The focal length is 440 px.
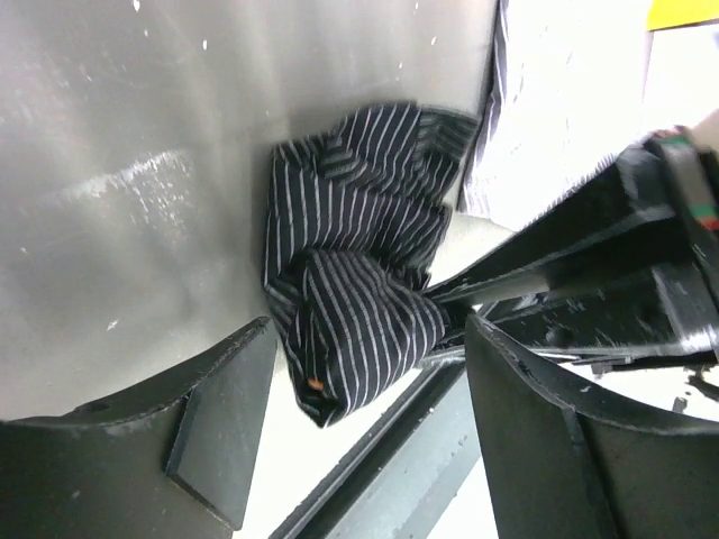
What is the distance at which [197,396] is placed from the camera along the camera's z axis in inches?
3.30

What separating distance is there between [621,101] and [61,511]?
0.59 meters

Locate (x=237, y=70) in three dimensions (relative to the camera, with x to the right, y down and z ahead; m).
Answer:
(-0.043, -0.068, 0.148)

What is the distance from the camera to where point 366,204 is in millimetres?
188

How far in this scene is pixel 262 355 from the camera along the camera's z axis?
131 mm

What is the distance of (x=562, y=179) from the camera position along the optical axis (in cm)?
38.5

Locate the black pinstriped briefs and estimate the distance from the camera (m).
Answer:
[354,282], 0.168 m

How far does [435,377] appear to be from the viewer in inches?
12.96

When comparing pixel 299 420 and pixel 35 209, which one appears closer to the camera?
pixel 35 209

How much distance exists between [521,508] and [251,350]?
0.08 metres

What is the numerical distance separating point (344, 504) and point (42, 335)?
205mm

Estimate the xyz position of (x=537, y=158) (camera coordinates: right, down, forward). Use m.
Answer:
(0.137, -0.089, 0.349)

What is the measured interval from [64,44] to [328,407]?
13.3 cm

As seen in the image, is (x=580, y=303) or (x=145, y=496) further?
(x=580, y=303)

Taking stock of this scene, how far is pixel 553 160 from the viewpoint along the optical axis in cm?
36.9

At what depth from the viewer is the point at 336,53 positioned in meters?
0.18

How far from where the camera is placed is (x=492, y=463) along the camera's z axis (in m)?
0.11

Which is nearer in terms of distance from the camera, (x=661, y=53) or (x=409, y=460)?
(x=409, y=460)
